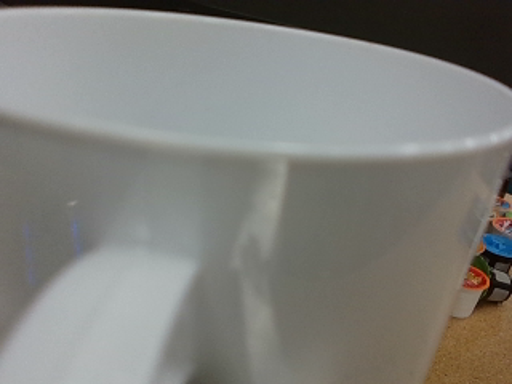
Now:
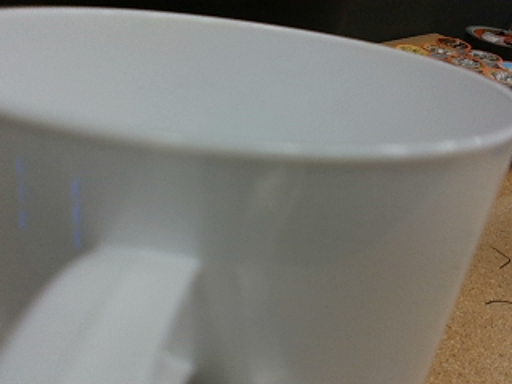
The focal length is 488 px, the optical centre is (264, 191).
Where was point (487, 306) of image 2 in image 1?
out of view
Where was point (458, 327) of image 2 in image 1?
out of view
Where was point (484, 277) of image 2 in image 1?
out of view
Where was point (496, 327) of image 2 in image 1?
out of view
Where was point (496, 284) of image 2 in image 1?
out of view
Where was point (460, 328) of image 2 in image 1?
out of view
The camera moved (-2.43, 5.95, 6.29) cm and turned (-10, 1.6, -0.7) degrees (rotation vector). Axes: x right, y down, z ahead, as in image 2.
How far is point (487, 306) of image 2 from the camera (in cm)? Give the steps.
Same point in image 1: out of view, so can't triangulate
Estimated depth ≈ 33.9 cm
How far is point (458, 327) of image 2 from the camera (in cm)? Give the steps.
Same point in image 1: out of view, so can't triangulate
Estimated depth ≈ 32.0 cm
